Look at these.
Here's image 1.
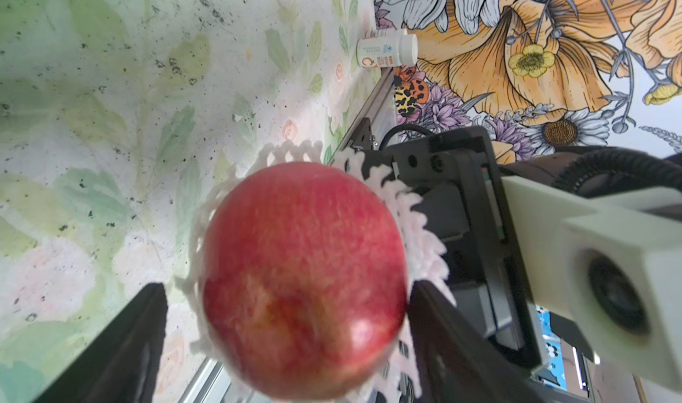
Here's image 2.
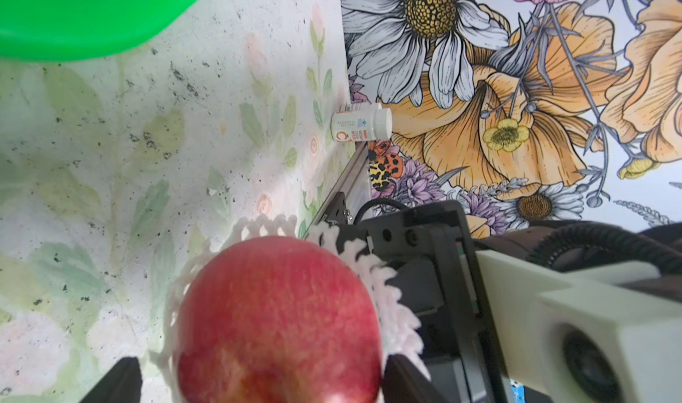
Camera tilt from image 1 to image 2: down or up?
up
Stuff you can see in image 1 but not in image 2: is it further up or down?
down
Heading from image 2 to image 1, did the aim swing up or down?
down
